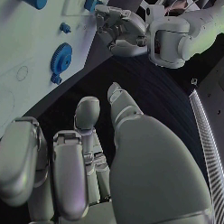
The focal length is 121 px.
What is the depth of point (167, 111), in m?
1.584
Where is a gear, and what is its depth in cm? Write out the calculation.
Position in the image: (61, 59)
Edge pixels: (50, 80), (69, 44)
Size in pixels = sqrt((69 - 50)^2 + (80 - 44)^2) = 41 px
Real size: about 8.0 cm
Depth = focal length * real size / size in pixels = 121 * 8.0 / 41 = 23.6 cm
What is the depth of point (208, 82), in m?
2.417
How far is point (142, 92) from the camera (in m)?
1.390
